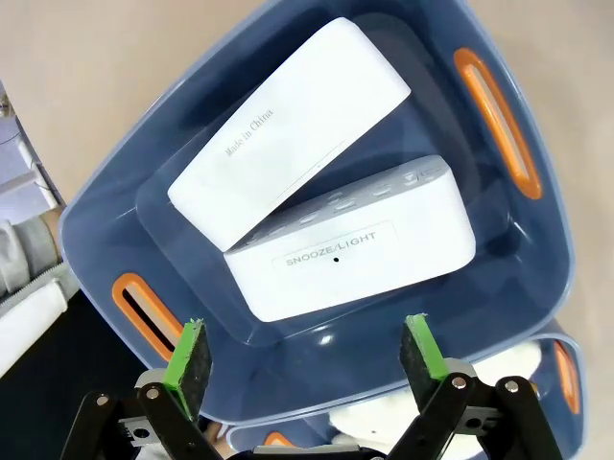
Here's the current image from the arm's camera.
**Question:** How far would I have to move to get from the surface at [481, 219] to the surface at [294, 26] in a straight line?
**Answer:** Looks like 17.7 centimetres.

**Question:** How far does the surface at [293, 156] sit from the surface at [393, 420]?
**Answer:** ~22.7 centimetres

**Question:** Which sits in front relative to the camera, the surface at [509, 248] or the surface at [293, 156]?
**Answer:** Looks like the surface at [293, 156].

**Question:** Find how much deeper the surface at [481, 219] is than the surface at [509, 191] in this image.
**Answer:** It's 3.0 centimetres farther away.

**Question:** Find the distance between the surface at [294, 26] and the camera.
**Answer:** 14.9 centimetres.

